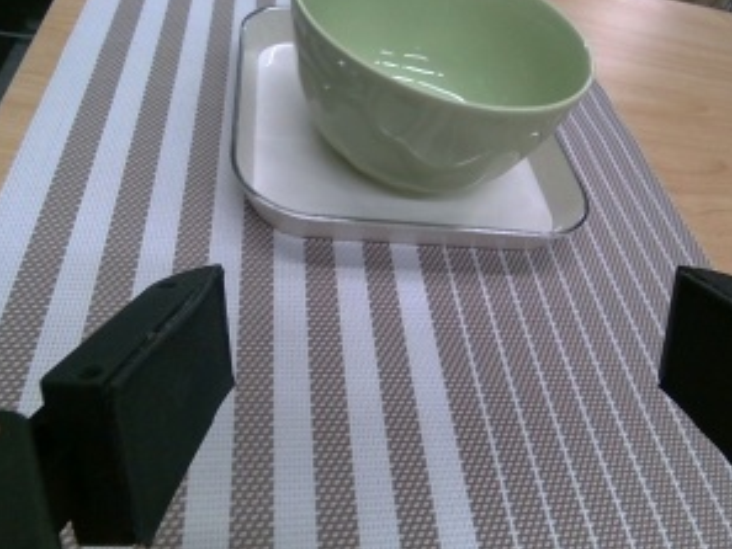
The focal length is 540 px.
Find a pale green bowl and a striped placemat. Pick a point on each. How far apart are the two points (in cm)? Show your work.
Pale green bowl: pixel (444, 60), depth ≈ 26.2 cm
Striped placemat: pixel (452, 424), depth ≈ 17.2 cm
Gap across the image ≈ 15.2 cm
Depth gap = 26.2 - 17.2 = 9.0 cm
Straight-line distance = √(gap across the image² + depth gap²) = √(15.2² + 9.0²) = 17.7 cm
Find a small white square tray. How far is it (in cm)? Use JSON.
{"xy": [314, 195], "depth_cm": 21.8}
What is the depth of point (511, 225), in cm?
23.5
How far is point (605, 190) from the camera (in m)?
0.28
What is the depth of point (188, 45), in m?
0.26
